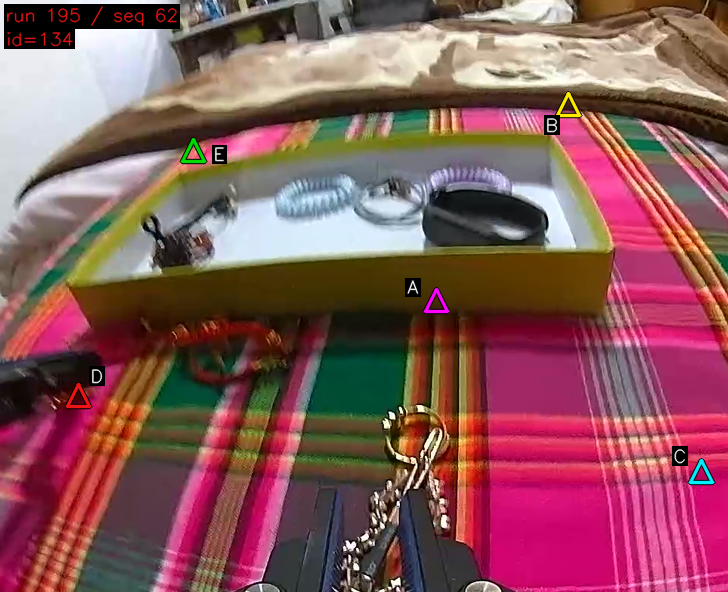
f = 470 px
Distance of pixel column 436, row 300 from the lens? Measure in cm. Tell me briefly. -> That's 19.7 centimeters.
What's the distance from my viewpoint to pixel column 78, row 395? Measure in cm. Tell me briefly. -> About 20.3 centimeters from the camera.
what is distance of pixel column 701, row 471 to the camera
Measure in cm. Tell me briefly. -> It's 12.0 centimeters away.
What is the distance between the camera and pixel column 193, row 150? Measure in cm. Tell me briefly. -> I'd say 49.7 centimeters.
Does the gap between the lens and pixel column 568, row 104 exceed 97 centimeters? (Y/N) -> N
